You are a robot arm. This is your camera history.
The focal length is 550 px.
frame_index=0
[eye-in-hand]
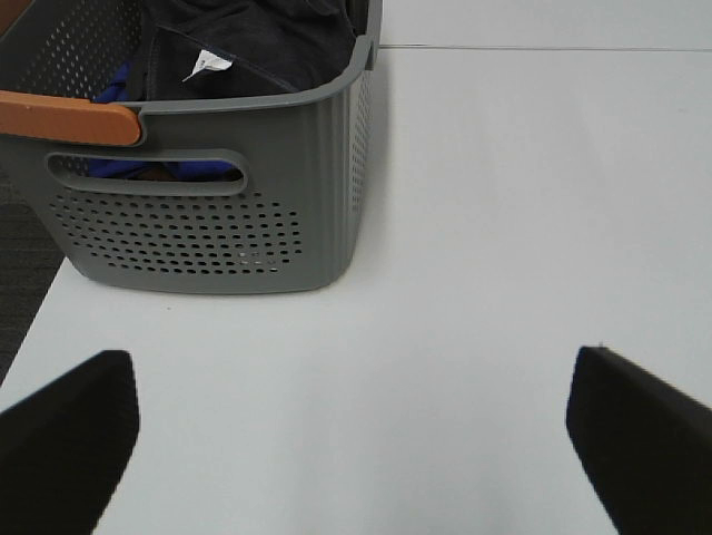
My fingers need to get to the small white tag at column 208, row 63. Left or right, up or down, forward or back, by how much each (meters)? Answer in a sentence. You'd move 0.111 m left, 0.050 m up and 0.363 m forward.
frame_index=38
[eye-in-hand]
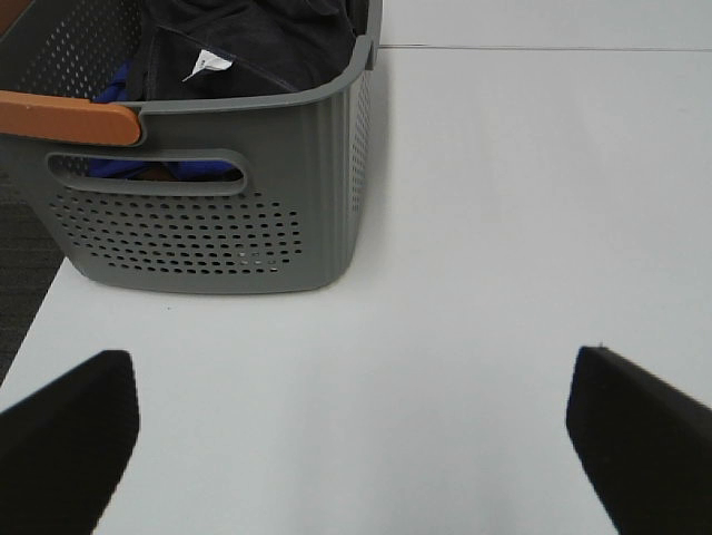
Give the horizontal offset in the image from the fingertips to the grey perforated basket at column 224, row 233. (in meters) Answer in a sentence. It comes to 0.087 m left.
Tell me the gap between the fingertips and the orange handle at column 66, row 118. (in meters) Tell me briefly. 0.255 m in a straight line.
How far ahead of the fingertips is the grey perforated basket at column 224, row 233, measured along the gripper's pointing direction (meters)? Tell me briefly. Close to 0.260 m.
